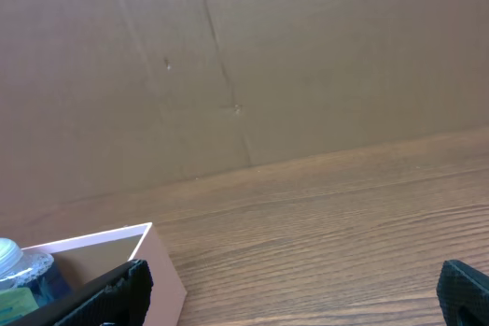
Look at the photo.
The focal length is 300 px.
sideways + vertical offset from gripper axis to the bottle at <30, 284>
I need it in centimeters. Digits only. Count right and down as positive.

-24.2, 14.4

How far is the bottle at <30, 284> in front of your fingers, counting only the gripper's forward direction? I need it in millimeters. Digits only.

135

